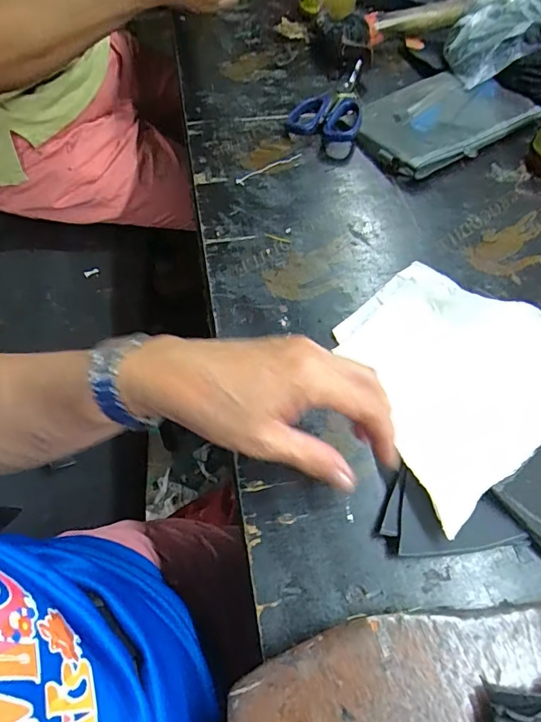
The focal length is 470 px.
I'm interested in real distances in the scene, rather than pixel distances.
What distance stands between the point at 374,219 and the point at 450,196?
0.089 m

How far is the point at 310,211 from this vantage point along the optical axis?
1.525ft

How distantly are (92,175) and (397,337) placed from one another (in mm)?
505

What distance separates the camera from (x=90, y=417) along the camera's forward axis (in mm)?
285

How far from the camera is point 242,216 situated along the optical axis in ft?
1.499

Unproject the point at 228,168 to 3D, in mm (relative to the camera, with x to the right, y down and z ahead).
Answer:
(-45, -202, 489)

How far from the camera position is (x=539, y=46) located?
508mm

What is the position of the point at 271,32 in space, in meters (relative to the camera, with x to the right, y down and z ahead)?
(0.001, -0.413, 0.586)

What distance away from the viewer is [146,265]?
2.304 ft

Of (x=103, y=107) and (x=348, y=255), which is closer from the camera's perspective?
(x=348, y=255)

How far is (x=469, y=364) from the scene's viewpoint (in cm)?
36.9

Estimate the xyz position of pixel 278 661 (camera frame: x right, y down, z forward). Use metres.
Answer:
(0.005, 0.175, 0.272)

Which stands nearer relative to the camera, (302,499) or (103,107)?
(302,499)

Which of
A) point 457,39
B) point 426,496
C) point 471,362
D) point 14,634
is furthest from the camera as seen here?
point 457,39

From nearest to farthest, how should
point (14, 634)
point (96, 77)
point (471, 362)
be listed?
1. point (14, 634)
2. point (471, 362)
3. point (96, 77)

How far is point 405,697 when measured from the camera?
0.873 ft

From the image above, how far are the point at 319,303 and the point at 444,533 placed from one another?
0.210 meters

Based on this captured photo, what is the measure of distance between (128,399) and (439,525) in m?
0.217

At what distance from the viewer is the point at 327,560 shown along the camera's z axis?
31.7cm

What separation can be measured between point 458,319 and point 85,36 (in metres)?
0.432

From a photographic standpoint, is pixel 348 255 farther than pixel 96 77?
No

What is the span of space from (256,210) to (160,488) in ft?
2.517

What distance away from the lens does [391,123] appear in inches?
20.04
